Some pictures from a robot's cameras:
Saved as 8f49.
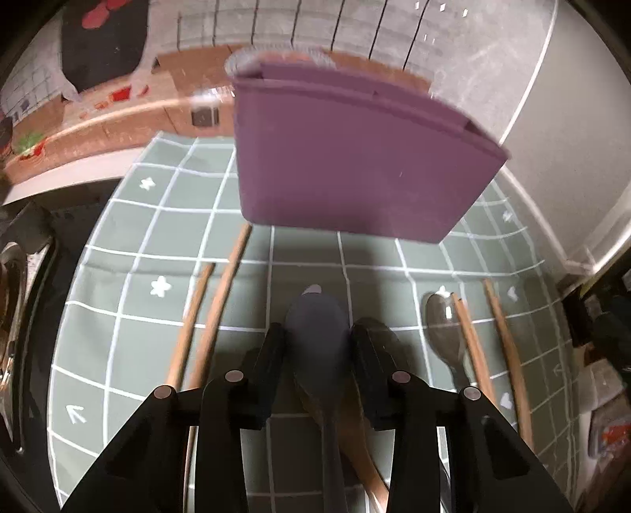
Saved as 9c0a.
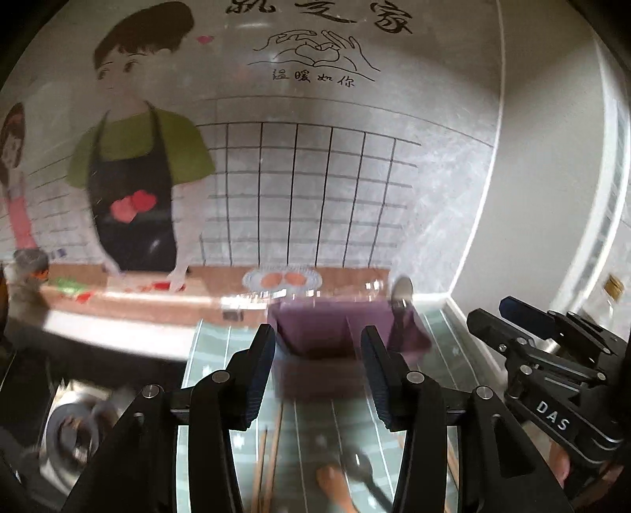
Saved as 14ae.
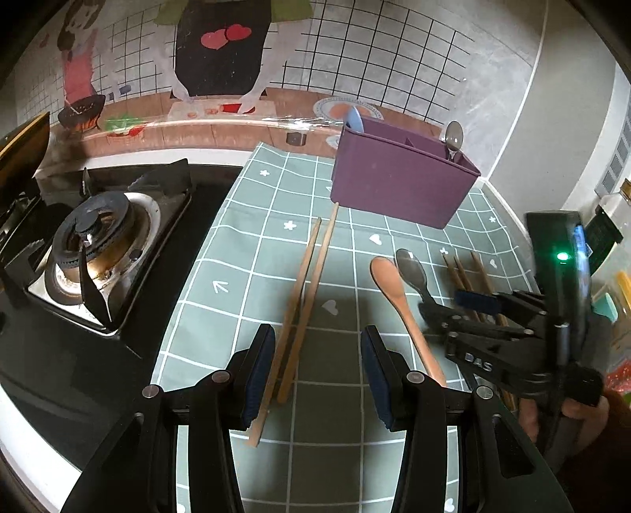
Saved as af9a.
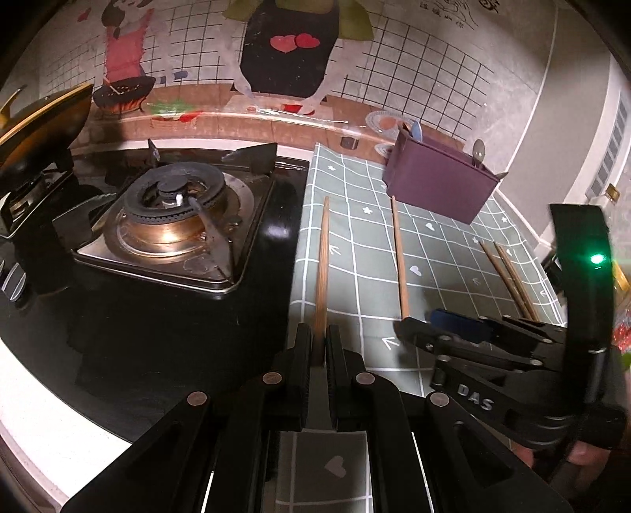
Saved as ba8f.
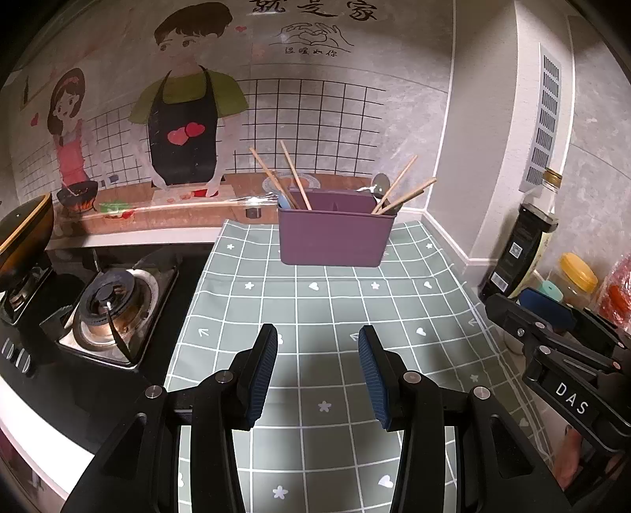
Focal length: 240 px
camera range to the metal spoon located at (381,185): 407 mm
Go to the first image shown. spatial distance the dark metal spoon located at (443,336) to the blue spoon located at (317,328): 95 mm
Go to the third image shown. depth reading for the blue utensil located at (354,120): 221 mm
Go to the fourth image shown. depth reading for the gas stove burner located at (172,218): 184 mm
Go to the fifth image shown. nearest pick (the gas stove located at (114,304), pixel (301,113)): the gas stove located at (114,304)
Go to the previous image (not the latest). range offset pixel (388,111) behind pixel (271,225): 128 mm
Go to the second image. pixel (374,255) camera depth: 352 mm
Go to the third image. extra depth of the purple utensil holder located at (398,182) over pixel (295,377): 107 mm
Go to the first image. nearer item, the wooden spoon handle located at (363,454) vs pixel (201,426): pixel (201,426)
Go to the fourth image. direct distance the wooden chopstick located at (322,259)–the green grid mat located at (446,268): 162 mm
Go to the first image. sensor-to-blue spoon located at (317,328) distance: 113 mm
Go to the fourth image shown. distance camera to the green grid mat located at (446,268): 269 mm
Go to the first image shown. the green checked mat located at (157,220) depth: 157 mm
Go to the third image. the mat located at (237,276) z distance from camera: 208 mm
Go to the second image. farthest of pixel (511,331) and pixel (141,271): pixel (141,271)
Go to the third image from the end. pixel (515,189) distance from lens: 315 mm
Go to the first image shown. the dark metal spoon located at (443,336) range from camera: 146 mm
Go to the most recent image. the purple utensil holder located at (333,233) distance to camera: 376 mm
